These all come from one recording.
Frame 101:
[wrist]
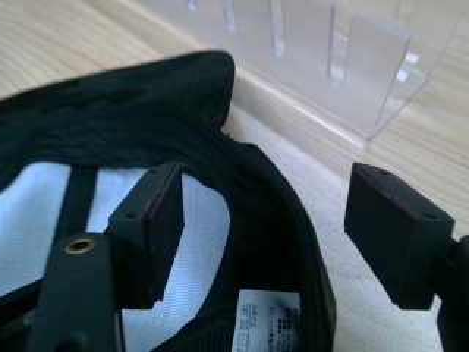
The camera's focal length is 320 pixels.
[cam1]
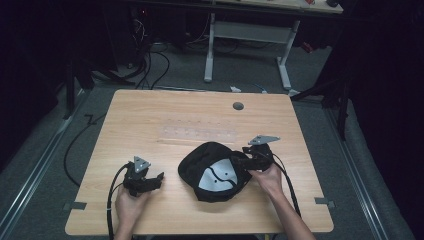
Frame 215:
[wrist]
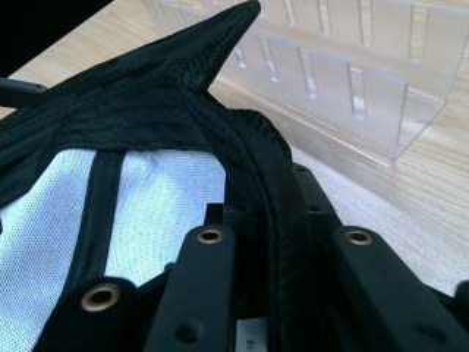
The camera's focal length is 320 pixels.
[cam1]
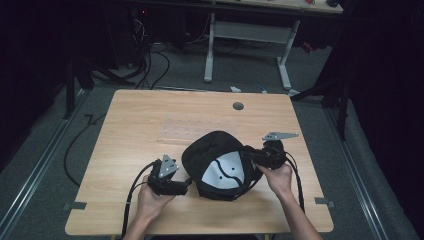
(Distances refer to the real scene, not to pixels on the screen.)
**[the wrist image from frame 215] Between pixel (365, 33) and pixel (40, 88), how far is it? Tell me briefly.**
roughly 24.2 centimeters

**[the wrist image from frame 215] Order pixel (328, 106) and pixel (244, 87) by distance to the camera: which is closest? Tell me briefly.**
Closer: pixel (328, 106)

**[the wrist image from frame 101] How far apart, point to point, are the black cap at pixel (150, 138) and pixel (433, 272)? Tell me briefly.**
Straight line: 14.8 centimeters.

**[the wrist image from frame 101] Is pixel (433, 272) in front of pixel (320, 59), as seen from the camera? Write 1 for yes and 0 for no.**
1

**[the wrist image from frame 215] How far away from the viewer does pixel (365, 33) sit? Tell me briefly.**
Maybe 24.2 centimeters.

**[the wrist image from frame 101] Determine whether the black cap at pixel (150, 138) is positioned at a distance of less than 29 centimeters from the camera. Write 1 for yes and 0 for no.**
1

